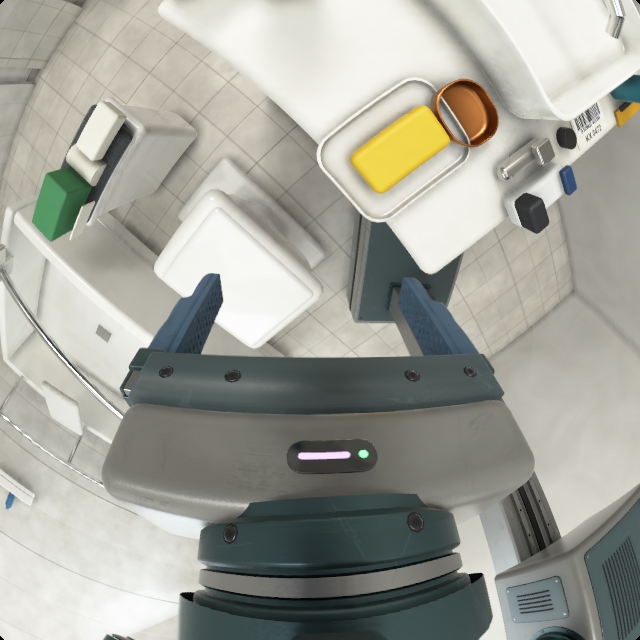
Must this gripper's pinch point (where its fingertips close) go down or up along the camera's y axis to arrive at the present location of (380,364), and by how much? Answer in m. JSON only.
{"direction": "down", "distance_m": 0.032}

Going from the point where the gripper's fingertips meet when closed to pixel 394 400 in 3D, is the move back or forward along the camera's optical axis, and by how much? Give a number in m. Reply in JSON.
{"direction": "back", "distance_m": 0.096}

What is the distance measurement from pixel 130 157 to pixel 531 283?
6.979 ft

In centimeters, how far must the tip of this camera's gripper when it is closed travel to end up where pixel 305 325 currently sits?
132.3

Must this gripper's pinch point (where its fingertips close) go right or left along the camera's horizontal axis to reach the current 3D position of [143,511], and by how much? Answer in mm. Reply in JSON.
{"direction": "left", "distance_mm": 37}

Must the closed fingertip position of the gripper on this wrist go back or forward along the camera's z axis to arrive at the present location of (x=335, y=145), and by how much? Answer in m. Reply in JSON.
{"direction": "forward", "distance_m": 0.107}

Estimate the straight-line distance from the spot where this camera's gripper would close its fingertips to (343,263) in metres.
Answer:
1.155

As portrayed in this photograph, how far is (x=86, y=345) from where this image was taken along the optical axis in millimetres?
1263

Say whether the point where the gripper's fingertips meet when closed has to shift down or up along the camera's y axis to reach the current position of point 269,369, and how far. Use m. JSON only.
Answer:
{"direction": "down", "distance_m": 0.033}

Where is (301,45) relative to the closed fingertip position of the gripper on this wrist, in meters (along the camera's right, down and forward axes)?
(-0.016, -0.293, 0.032)

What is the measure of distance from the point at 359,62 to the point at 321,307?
1234 millimetres

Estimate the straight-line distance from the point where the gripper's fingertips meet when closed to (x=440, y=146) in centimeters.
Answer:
24.7

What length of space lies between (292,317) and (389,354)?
0.959m

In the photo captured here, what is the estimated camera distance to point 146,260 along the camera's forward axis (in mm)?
1021

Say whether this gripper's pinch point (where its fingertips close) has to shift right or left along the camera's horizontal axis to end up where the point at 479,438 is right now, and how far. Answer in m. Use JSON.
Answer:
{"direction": "right", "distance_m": 0.044}

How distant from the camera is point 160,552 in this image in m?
1.140

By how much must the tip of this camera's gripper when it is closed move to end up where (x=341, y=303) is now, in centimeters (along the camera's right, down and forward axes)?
(11.7, -6.7, 125.1)

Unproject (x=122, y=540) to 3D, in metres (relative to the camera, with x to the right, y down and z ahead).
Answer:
(-1.287, 1.437, 1.003)

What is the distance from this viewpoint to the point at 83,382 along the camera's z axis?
636 mm

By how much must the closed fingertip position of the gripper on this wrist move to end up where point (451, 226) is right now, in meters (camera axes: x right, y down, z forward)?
(0.189, -0.112, 0.172)
